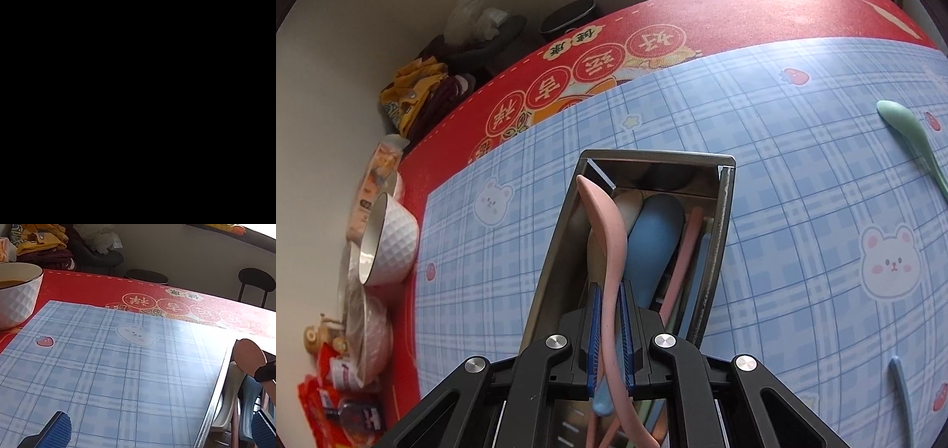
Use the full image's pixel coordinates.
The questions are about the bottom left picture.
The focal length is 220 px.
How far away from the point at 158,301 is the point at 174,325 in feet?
0.345

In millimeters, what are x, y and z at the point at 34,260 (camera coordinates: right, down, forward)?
(-343, -247, 650)

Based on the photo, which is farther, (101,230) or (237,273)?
(237,273)

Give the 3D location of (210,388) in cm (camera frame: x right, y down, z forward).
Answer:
(8.8, 6.5, 25.9)

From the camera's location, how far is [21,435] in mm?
165

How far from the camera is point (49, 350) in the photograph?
0.276 metres

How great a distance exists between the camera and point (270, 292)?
4.176ft

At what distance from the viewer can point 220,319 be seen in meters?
0.458

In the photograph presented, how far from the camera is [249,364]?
23.9cm

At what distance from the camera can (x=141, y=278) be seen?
1.106 m

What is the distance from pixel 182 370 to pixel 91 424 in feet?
0.467

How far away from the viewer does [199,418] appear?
8.48 inches

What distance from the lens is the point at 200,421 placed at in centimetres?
21.3

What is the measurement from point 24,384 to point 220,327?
1.182ft

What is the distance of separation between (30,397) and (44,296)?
270mm

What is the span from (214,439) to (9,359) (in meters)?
0.252

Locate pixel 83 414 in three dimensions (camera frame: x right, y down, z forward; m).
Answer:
(-0.053, 0.073, 0.201)

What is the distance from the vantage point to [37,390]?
0.706 feet

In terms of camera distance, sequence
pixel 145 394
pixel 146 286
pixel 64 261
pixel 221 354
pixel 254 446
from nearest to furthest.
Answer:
pixel 254 446
pixel 145 394
pixel 221 354
pixel 146 286
pixel 64 261

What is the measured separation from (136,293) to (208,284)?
2.977 feet

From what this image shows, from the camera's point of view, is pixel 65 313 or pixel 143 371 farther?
pixel 65 313

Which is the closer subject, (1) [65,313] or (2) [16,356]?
(2) [16,356]

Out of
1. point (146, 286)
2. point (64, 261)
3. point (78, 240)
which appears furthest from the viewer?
point (78, 240)
